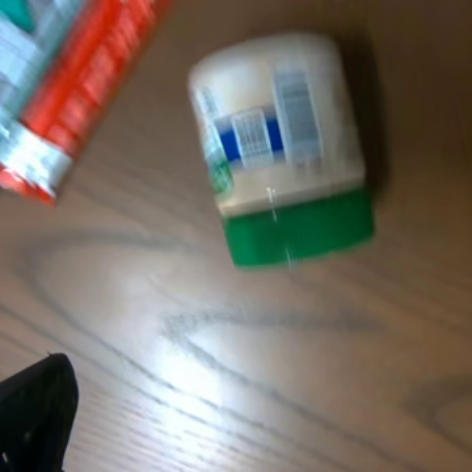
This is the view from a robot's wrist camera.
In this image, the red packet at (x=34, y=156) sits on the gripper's left.
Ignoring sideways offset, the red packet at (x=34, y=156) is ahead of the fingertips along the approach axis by 14.4cm.
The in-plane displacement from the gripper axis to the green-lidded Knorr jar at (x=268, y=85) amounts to 0.7cm left and 5.5cm up.
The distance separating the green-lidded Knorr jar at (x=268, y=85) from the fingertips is 12.0cm.
